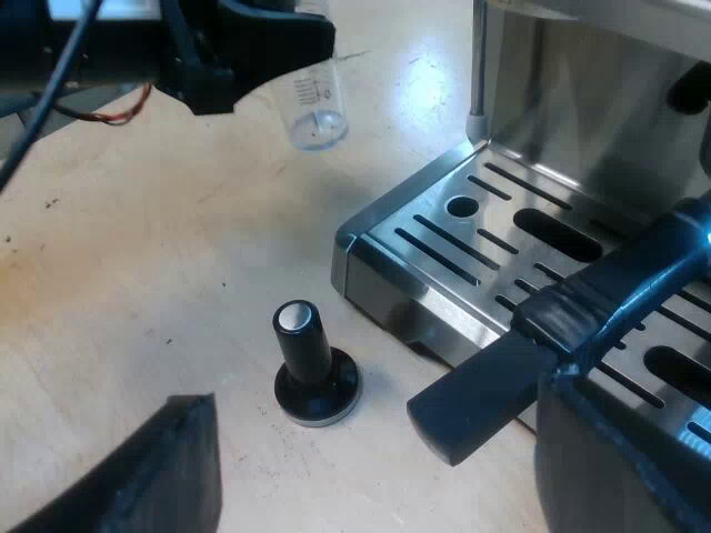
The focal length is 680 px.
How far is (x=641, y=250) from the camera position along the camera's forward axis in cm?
23.1

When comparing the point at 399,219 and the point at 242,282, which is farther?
the point at 242,282

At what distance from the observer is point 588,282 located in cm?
22.5

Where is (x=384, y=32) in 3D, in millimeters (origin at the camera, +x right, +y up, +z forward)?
(20, 248, 685)

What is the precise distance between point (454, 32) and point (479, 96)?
0.977 ft

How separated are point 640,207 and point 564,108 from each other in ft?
0.231

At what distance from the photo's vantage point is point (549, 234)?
0.394 metres

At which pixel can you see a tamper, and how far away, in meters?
(311,366), 0.369 meters

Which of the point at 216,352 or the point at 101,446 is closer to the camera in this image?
the point at 101,446

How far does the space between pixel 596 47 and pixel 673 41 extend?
16.6cm

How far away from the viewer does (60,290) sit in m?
0.494

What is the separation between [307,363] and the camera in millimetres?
366

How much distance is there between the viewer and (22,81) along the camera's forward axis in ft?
1.058

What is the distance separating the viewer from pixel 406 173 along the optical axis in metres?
0.531

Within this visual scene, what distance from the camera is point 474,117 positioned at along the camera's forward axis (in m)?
0.409

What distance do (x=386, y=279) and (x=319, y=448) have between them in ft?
0.335

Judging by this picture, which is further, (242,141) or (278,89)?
(242,141)

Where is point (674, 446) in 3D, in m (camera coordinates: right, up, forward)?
(0.039, -0.021, 0.087)
